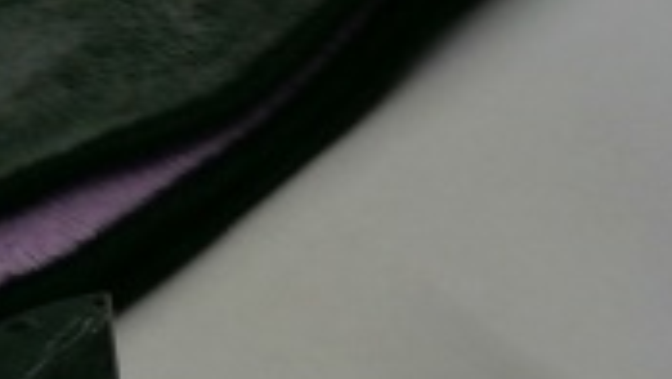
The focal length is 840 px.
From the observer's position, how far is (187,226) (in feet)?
0.66

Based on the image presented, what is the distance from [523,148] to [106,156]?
3.78 inches

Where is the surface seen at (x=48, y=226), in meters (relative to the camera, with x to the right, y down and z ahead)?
(-0.064, 0.009, 0.194)

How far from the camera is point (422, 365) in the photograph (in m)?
0.16

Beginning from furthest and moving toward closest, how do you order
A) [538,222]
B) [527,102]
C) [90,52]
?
[90,52] → [527,102] → [538,222]

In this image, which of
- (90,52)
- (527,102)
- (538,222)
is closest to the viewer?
(538,222)

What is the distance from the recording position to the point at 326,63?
0.694ft

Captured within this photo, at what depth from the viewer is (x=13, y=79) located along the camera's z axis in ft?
0.78

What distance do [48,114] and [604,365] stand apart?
14.7 cm

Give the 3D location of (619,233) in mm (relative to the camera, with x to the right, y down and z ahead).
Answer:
(59, 9, 169)

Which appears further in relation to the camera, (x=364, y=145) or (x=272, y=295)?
(x=364, y=145)

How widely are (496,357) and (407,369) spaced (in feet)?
0.06

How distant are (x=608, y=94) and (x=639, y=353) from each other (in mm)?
71

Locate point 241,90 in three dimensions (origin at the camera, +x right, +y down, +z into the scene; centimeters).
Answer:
(-2.2, -2.3, 20.2)

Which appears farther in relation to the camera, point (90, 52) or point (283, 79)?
point (90, 52)

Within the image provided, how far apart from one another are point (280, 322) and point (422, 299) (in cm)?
3.2

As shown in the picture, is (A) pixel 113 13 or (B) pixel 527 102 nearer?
(B) pixel 527 102

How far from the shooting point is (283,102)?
0.21 m

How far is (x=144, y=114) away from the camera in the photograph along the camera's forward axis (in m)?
0.20

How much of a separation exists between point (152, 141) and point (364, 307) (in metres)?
0.06

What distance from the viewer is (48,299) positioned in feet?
0.62

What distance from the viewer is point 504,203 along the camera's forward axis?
7.26 inches

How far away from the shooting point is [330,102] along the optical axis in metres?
0.21
